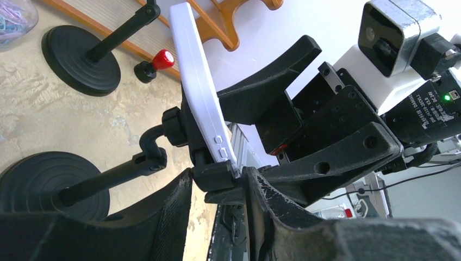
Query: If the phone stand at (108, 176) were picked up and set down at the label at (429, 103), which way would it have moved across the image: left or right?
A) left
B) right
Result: B)
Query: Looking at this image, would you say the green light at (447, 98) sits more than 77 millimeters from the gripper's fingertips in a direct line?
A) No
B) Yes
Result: B)
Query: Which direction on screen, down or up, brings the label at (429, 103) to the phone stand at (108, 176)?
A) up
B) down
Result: B)
